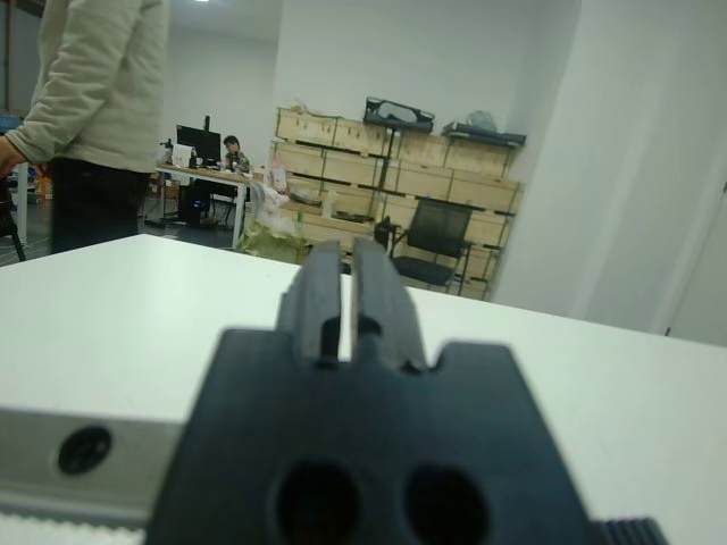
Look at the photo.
1. how far the spot at x=283, y=245 from the person at x=92, y=115
(a) 1.88 m
(b) 2.69 m
a
2. how far the spot at x=719, y=329 from the spot at x=376, y=134
(a) 2.77 m
(b) 1.06 m
(c) 1.71 m
(d) 4.47 m
a
3. how far the spot at x=615, y=78 from the spot at x=69, y=284
(a) 0.70 m
(b) 1.46 m
(c) 3.06 m
(d) 6.42 m
c
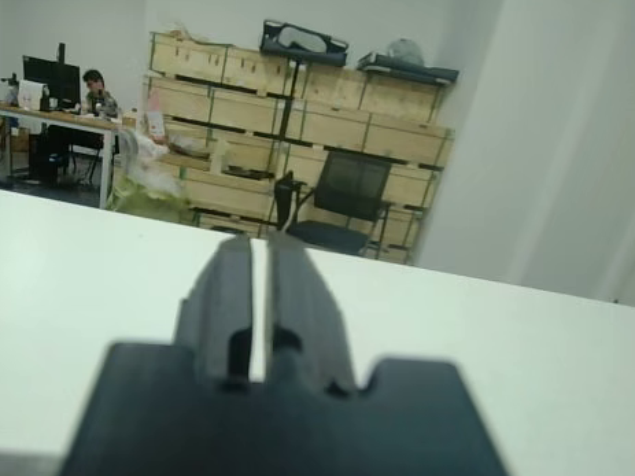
4. how far the person at x=96, y=82 from the spot at x=495, y=399
(a) 16.09 m
(b) 4.12 m
(c) 2.08 m
(d) 8.14 m
b
5. how far the spot at x=47, y=181 from the spot at x=176, y=246
(a) 0.84 m
(b) 3.54 m
(c) 1.73 m
(d) 7.26 m
b
6. how far the spot at x=619, y=196 from the spot at x=558, y=95
(a) 1.58 m
(b) 2.41 m
(c) 1.03 m
(d) 0.67 m
d
